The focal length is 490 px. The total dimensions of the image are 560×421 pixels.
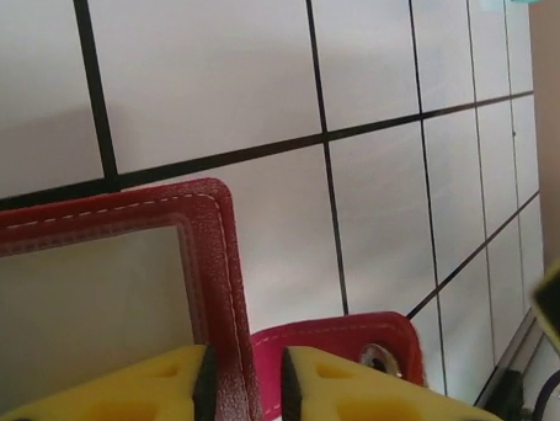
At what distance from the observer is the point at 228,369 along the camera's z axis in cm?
9.6

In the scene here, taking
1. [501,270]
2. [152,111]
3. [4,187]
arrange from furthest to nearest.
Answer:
[501,270] > [152,111] > [4,187]

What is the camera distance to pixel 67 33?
10.7cm

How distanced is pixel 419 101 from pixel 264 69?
13.3 centimetres

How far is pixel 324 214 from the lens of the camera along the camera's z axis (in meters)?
0.195

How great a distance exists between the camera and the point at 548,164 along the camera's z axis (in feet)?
1.751

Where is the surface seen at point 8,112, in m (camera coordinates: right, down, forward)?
(-0.057, -0.021, 0.097)

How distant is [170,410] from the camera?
67 mm

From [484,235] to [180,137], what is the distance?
29.2 cm

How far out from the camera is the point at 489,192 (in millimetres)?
374

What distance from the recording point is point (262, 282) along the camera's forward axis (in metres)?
0.165

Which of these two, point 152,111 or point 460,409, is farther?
point 152,111

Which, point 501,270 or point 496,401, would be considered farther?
point 501,270

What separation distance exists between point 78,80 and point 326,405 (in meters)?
0.089

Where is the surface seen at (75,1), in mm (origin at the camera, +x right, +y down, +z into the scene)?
(-48, -49, 109)

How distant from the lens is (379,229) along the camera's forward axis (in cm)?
23.2

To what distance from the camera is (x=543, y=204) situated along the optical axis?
1.788 feet

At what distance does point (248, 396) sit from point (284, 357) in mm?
18

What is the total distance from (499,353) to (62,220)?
15.46 inches

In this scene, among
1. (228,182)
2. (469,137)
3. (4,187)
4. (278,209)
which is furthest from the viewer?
(469,137)

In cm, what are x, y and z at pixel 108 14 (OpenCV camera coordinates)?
(-4.2, -4.9, 11.6)

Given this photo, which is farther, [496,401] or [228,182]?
[496,401]

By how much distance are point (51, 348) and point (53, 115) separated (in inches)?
2.02
